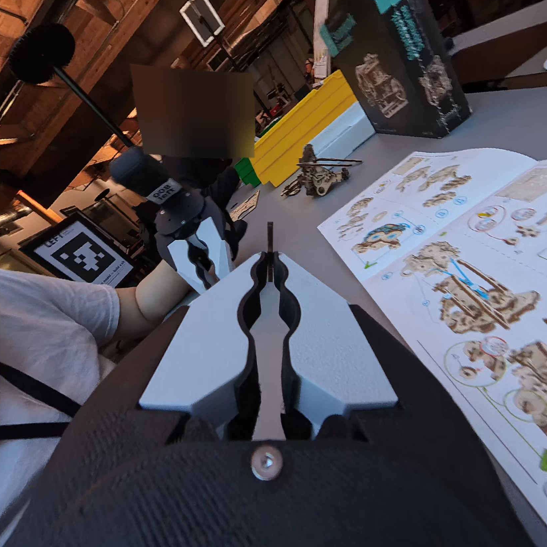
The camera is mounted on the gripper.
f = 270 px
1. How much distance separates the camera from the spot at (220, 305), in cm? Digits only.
9.5
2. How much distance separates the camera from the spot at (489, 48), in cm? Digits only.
38.9
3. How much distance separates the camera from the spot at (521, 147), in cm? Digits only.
20.4
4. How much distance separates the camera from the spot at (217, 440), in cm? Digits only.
5.6
